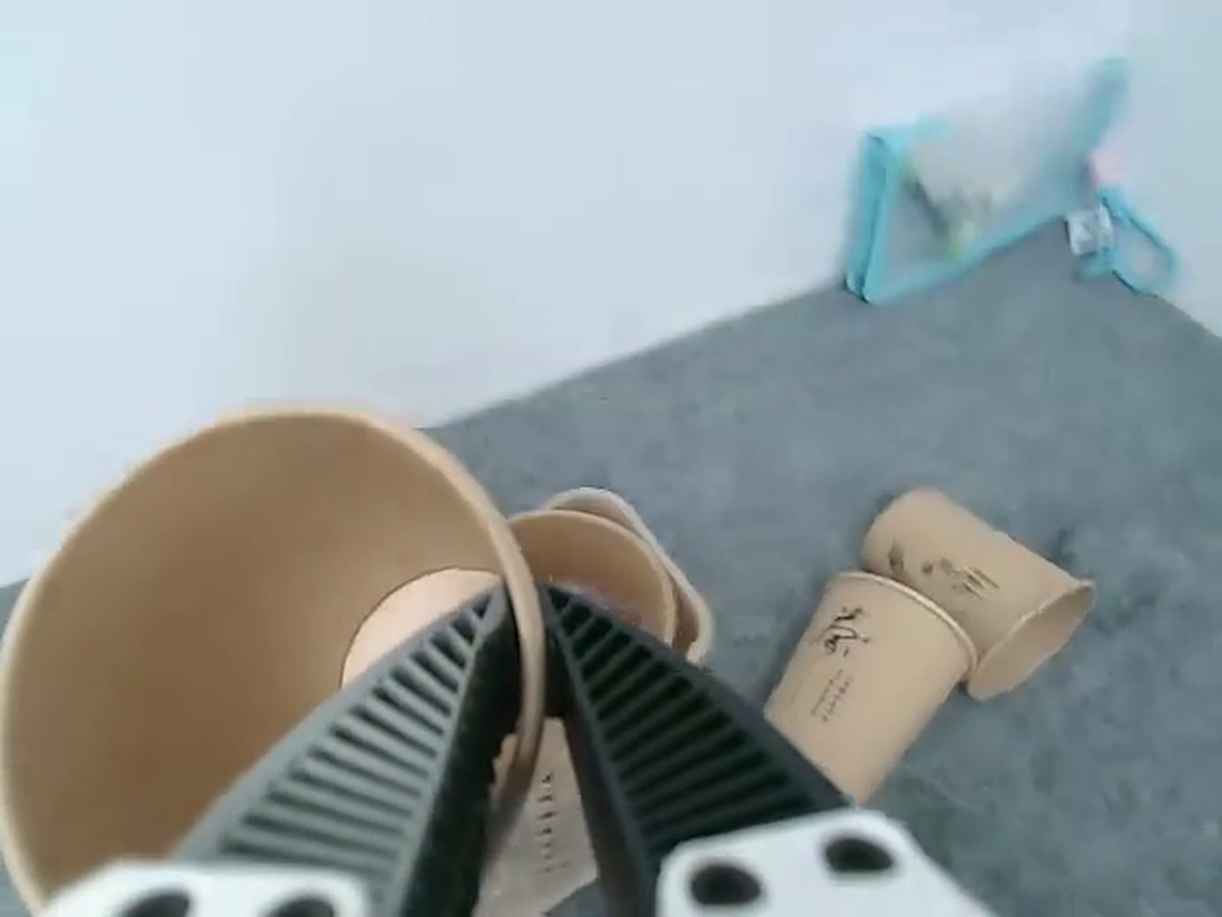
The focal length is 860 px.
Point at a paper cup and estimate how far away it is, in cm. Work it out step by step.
Pixel: (1016, 602)
Opposite edges: (907, 495), (1048, 659)
Span in pixels = √((1048 − 907)² + (659 − 495)²) = 216 px
True span ≈ 10.2 cm
Depth = focal length × true span ÷ span in pixels = 860 × 10.2 ÷ 216 = 40.6 cm
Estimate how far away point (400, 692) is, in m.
0.099
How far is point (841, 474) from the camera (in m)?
0.500
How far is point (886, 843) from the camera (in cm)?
7.5
